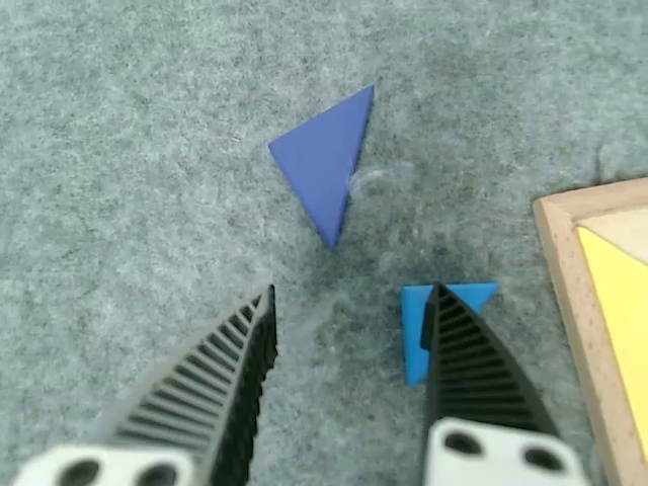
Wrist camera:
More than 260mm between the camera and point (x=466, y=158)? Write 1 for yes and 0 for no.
0
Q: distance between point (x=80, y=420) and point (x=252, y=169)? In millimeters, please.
Around 112mm.
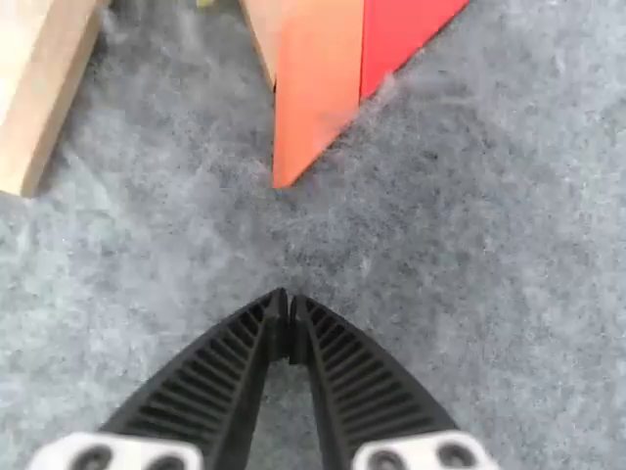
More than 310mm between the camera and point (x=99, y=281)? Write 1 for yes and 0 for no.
0
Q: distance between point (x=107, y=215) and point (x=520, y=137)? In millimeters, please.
Around 135mm.
